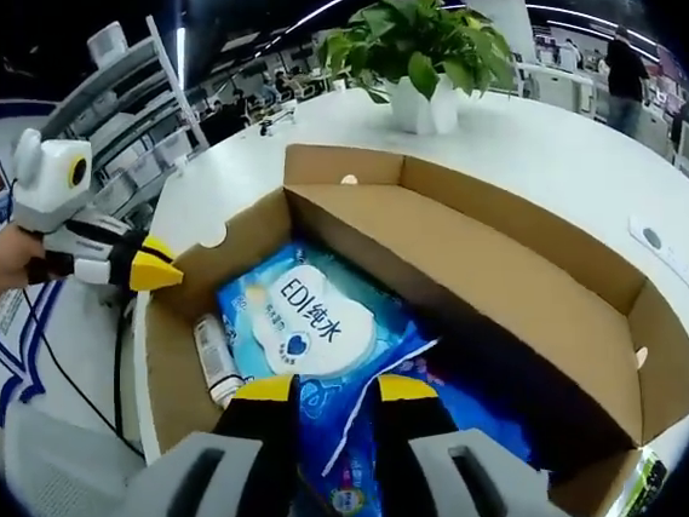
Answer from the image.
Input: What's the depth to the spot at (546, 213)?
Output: I'd estimate 0.167 m.
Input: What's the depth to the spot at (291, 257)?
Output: I'd estimate 0.229 m.
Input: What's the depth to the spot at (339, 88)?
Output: I'd estimate 1.232 m.
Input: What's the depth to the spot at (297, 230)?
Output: I'd estimate 0.234 m.
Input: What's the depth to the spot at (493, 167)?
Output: I'd estimate 0.314 m.
